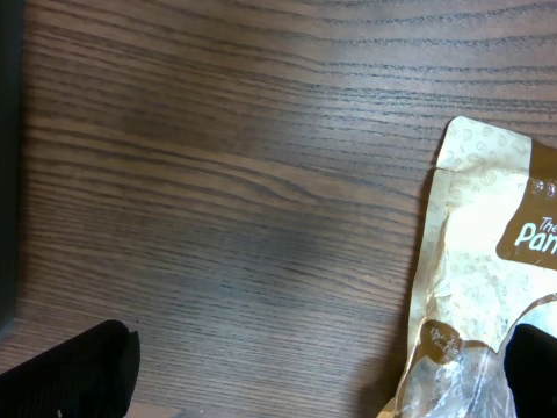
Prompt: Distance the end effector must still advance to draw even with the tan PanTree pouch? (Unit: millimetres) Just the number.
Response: 96

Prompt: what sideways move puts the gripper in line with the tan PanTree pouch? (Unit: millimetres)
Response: right: 126

